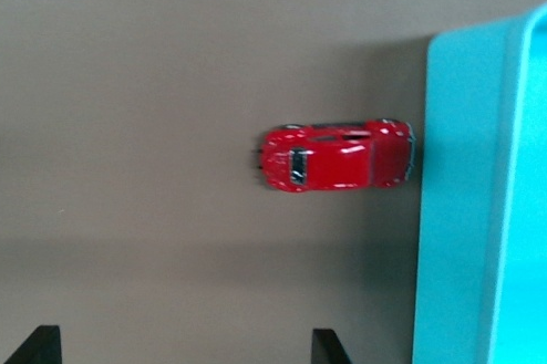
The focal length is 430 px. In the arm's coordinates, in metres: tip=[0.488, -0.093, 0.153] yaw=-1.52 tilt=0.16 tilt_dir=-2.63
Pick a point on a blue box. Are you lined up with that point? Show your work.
Blue box: at (493, 308)
Going straight down, the gripper lands at: (185, 207)
Gap right in the image ≈ 0.175 m
Gap up in the image ≈ -0.037 m
Image right, in the arm's axes = (cos(yaw), sin(yaw)) = (cos(-1.52), sin(-1.52)) = (0.051, -0.999)
Image up, in the arm's axes = (-sin(yaw), cos(yaw)) = (0.999, 0.051)
Move = gap right × image right + gap up × image up = 0.175 × (0.051, -0.999) + (-0.037) × (0.999, 0.051) = (-0.028, -0.177) m
Goal = tip + move = (0.488, -0.093) + (-0.028, -0.177) = (0.460, -0.270) m
Length of the move = √((-0.028)² + (-0.177)²) = 0.179 m
Lined up (within 0.02 m)? 0.179 ≥ 0.02, so no
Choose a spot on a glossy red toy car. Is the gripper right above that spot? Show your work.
Glossy red toy car: at (369, 153)
Going straight down, the gripper lands at: (185, 207)
Gap right in the image ≈ 0.124 m
Gap up in the image ≈ 0.043 m
Image right, in the arm's axes = (cos(yaw), sin(yaw)) = (cos(-1.52), sin(-1.52)) = (0.051, -0.999)
Image up, in the arm's axes = (-sin(yaw), cos(yaw)) = (0.999, 0.051)
Move = gap right × image right + gap up × image up = 0.124 × (0.051, -0.999) + 0.043 × (0.999, 0.051) = (0.049, -0.122) m
Goal = tip + move = (0.488, -0.093) + (0.049, -0.122) = (0.537, -0.215) m
Length of the move = √(0.049² + (-0.122)²) = 0.131 m
Lined up (within 0.02 m)? 0.131 ≥ 0.02, so no
